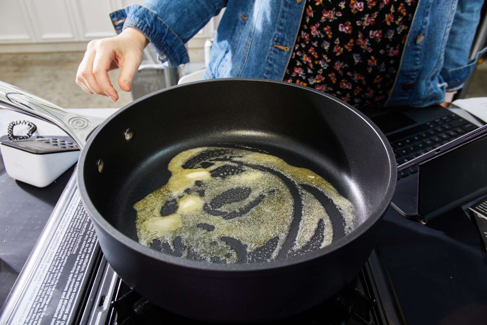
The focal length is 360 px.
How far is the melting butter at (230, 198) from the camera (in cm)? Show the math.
Endpoints: (133, 207), (352, 207)
True size ≈ 32.9 cm
Size in the image = 352 − 133 = 219 px
Depth = focal length × true size / size in the image = 360 × 32.9 / 219 = 54.1 cm
